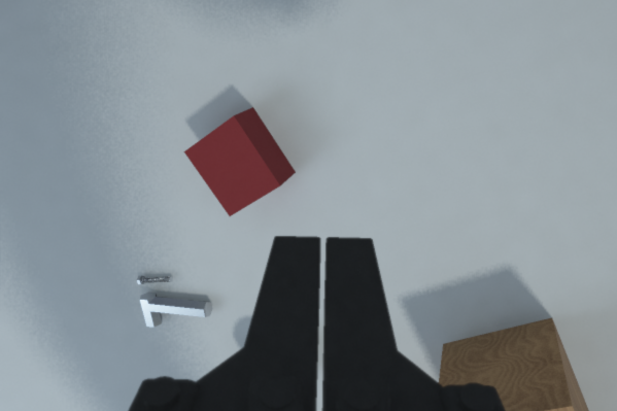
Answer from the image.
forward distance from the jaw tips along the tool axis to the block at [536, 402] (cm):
2.9
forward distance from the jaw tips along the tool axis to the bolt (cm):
12.1
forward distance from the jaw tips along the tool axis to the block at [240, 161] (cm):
10.4
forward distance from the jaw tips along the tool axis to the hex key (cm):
11.1
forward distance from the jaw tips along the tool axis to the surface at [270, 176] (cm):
9.9
